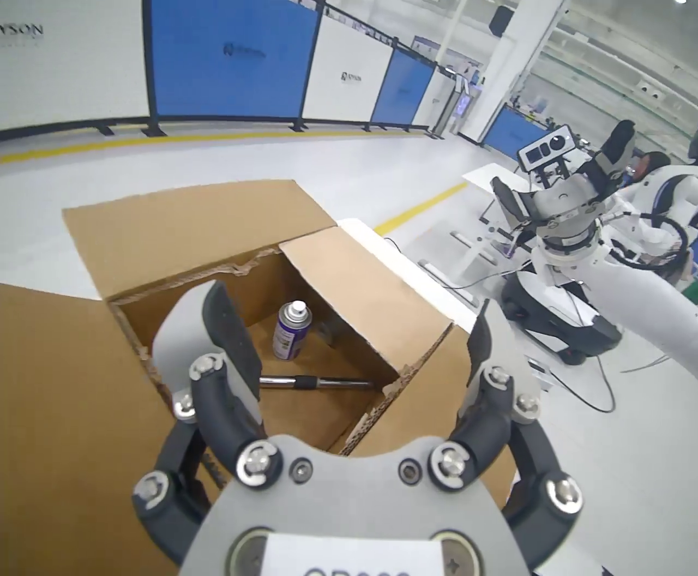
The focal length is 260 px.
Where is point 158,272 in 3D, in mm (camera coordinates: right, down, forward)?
(-195, -16, 252)

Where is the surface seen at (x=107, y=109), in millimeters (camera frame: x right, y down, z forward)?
(-1687, -1218, 1622)

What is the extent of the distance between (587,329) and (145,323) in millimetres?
1966

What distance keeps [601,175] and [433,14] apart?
8101 mm

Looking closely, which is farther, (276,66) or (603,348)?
(276,66)

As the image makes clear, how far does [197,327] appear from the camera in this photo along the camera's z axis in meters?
0.082

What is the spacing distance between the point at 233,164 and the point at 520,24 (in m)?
6.858

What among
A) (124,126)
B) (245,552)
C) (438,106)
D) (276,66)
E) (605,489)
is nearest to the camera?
(245,552)

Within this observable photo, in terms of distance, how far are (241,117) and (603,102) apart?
803.4 centimetres

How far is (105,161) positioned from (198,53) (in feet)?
3.597

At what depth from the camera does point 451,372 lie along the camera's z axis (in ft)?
0.958

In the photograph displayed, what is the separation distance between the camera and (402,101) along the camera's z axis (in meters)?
4.073

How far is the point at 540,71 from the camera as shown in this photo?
5796 millimetres

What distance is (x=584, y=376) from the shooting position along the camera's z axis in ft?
5.267

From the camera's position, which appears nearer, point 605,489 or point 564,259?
point 564,259

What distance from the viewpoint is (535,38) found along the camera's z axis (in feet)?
15.716

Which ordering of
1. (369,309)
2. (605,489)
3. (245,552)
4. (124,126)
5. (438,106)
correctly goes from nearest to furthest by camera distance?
(245,552), (369,309), (605,489), (124,126), (438,106)

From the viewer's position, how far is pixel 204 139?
6.901ft

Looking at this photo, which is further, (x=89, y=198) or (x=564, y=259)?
(x=89, y=198)

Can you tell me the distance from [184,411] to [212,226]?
0.952 feet

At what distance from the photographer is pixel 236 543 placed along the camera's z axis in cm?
5.0

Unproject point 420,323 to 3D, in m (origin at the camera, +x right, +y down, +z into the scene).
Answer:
(0.086, 0.045, 0.341)

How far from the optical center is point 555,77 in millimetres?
5719
